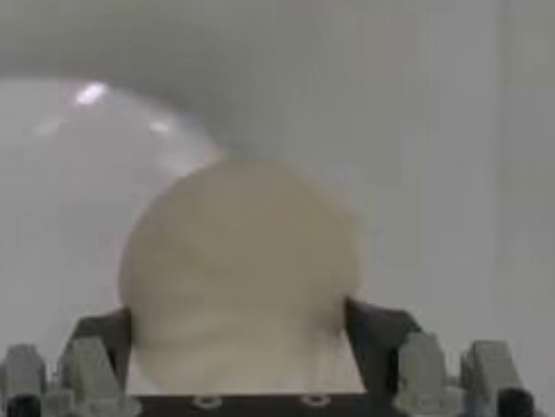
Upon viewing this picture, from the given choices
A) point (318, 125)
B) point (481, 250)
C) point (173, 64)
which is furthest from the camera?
point (481, 250)

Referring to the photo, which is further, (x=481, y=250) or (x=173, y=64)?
(x=481, y=250)

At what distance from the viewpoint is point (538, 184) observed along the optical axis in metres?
0.558

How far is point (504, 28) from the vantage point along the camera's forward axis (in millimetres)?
576

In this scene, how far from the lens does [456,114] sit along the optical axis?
558 millimetres

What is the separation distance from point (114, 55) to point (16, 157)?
0.087 metres

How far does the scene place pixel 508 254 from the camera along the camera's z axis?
578 millimetres

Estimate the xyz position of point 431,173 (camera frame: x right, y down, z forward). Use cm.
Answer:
(10.9, -2.6, 55.0)

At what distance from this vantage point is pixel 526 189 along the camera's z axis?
1.861ft

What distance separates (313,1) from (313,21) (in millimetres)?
14

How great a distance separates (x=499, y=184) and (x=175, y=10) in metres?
0.278

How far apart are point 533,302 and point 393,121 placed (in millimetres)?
167

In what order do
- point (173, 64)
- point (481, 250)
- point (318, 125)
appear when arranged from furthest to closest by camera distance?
point (481, 250), point (318, 125), point (173, 64)

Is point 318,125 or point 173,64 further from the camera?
point 318,125

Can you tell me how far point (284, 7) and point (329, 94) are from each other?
66mm

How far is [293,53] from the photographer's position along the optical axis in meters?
0.499

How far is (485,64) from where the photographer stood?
0.569m

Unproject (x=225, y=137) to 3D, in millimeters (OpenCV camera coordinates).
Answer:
(-34, -46, 479)

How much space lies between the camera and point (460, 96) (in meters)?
0.559

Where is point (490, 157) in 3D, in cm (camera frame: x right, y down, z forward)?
(15.7, -3.9, 57.2)

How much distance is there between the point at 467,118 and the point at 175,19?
23.3 centimetres

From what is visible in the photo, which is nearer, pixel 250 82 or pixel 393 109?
pixel 250 82

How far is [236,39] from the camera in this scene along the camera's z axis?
1.579 ft
